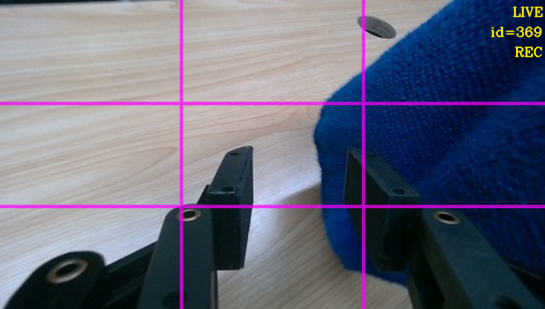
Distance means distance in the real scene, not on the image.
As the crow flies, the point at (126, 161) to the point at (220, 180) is 10.2cm.
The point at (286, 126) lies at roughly 20.1cm from the camera.
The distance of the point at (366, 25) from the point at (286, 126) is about 21.6cm.
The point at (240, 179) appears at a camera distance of 8.4cm.
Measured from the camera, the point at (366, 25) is 33.3cm away.
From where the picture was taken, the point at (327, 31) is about 30.1cm away.
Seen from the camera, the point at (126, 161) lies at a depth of 15.8cm.
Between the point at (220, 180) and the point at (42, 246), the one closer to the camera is the point at (220, 180).
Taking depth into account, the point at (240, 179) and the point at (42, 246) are 10.7cm apart.
